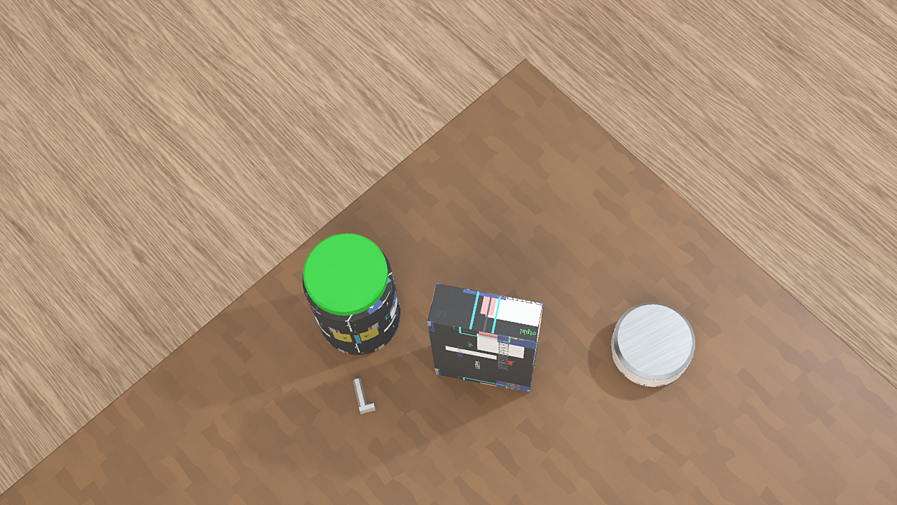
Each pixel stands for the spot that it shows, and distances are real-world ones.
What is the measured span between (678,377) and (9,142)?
1639mm

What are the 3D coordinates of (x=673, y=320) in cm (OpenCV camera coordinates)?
(23.6, 7.2, 115.4)

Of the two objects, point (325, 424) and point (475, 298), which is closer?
point (475, 298)

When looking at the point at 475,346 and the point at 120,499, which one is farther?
the point at 120,499

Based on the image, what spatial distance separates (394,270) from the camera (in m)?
1.22

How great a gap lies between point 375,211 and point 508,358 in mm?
276

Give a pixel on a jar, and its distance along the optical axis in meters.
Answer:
(352, 293), 1.067 meters

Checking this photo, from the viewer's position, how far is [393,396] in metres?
1.17

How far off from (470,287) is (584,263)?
0.13 m

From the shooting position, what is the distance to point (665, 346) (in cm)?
114.4

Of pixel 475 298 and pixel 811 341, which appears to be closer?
pixel 475 298

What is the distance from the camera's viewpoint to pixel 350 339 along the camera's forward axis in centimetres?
113.0

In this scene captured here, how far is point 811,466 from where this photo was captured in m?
1.13

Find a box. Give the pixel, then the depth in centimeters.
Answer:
[484,337], 101.9 centimeters

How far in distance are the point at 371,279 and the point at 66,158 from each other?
4.579 ft

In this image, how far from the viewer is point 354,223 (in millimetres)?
1247

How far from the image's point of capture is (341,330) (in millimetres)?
1105

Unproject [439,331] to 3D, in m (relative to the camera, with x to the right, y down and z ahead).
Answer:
(-0.009, 0.074, 1.033)

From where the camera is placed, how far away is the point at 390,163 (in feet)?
7.30
